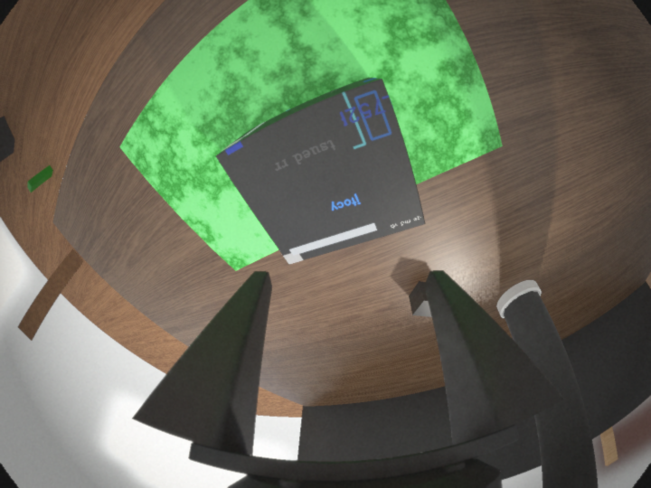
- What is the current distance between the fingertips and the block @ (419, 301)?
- 23.9 centimetres
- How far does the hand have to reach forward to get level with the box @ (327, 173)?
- 7.8 centimetres
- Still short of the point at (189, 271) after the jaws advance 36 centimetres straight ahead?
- nope
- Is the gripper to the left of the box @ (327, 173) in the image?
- nope
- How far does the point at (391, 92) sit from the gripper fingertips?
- 16.8 centimetres
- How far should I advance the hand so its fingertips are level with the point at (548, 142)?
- 13.8 centimetres
